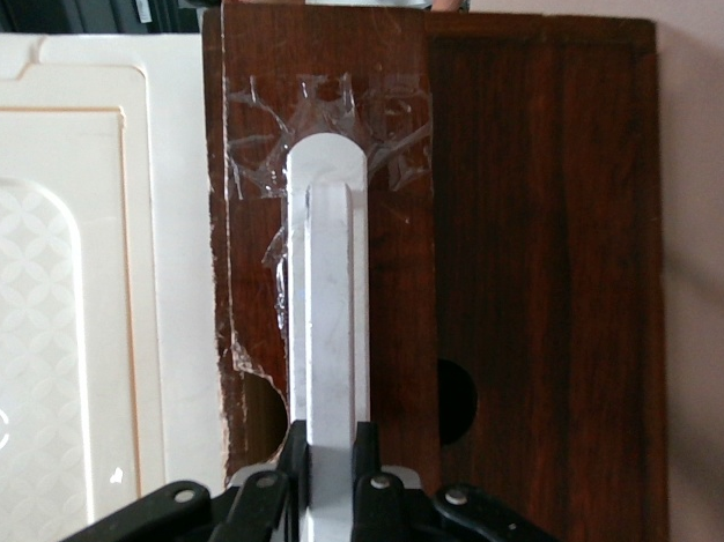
distance camera point <352, 187>
Report lengths in inches.
Depth: 6.4 inches.
If I'm looking through this camera, how far away is the cream-white cabinet panel located at <71, 284>, in inches?
8.2 inches or so.
Any idea how far the cream-white cabinet panel located at <71, 284> is from point <448, 37>, in inches?
They're about 8.2 inches apart.
Which one is deeper in the image, point <4, 249> or the long white bar handle located at <327, 284>?
Point <4, 249>, by depth.
Compare the depth of point <364, 244> and point <611, 151>; which is closer to the camera?
Point <364, 244> is in front.
Looking at this photo, what's the depth of point <379, 71>, in inches?
7.1 inches from the camera.
please estimate depth for point <448, 37>
Report lengths in inches.
Looks like 8.0 inches.
Give me the depth of point <674, 163>. Report lengths in inches.
Somewhere near 8.1 inches.
